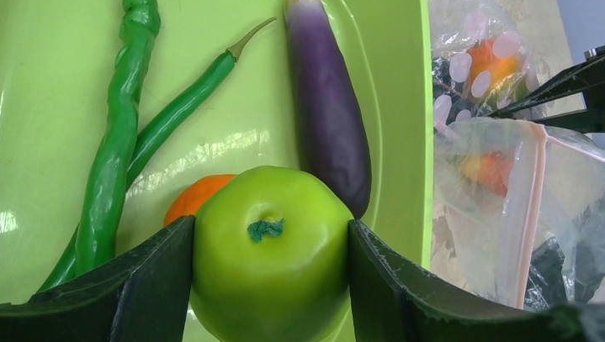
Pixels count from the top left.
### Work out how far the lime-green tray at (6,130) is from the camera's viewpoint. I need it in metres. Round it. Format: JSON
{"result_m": 0.19}

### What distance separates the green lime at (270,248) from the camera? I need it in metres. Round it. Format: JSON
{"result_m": 0.12}

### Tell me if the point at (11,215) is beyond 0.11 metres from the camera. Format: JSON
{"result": true}

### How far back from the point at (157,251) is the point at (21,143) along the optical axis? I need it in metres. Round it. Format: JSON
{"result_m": 0.09}

